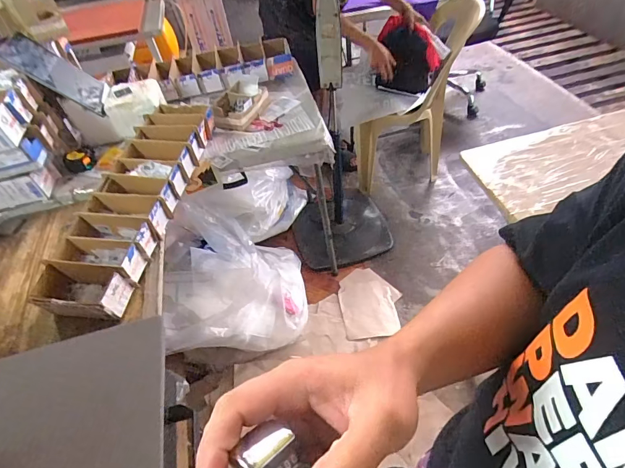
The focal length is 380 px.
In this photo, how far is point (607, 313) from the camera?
0.201 meters

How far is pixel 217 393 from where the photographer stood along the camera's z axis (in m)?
1.345

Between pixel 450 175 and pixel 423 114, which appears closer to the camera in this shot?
pixel 423 114

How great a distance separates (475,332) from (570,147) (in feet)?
2.592

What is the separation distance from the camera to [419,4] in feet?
6.280

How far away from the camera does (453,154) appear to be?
7.243 feet

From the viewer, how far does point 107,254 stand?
2.757 feet

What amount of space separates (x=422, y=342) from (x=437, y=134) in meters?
2.106

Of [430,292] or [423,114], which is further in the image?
[423,114]

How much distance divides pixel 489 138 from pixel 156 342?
239.8cm

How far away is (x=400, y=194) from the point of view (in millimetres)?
2087

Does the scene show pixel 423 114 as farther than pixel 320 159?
Yes

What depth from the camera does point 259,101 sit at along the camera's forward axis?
1183 mm

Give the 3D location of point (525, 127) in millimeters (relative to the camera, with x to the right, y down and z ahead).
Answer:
(1391, -696, 2423)

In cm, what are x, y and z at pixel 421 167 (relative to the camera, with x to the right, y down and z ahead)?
(64.7, -39.7, 222.5)

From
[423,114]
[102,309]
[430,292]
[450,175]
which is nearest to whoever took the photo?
[102,309]

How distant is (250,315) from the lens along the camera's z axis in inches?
48.30

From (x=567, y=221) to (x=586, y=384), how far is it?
0.137m

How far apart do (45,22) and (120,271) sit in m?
0.846

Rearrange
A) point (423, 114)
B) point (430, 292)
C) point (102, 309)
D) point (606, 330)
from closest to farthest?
point (606, 330)
point (102, 309)
point (430, 292)
point (423, 114)

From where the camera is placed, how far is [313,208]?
1965 mm

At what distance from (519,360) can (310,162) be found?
3.070ft

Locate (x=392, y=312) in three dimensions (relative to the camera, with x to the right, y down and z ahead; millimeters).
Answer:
(340, 329, 1587)
